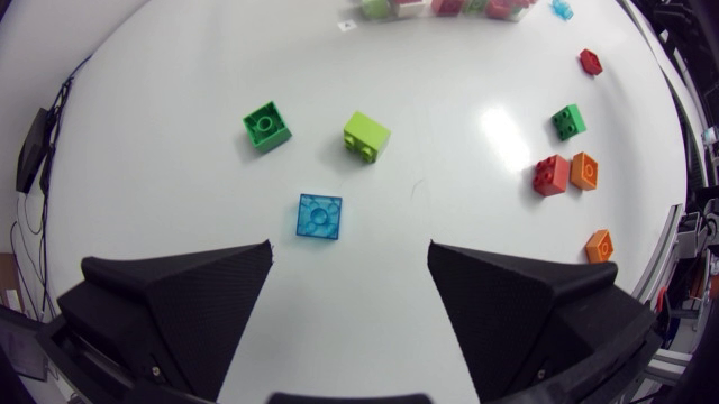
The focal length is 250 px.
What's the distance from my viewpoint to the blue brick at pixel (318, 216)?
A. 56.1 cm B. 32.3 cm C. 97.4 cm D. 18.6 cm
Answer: D
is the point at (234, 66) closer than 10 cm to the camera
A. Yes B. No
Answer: B
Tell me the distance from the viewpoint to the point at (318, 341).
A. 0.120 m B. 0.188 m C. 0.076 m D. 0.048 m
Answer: B
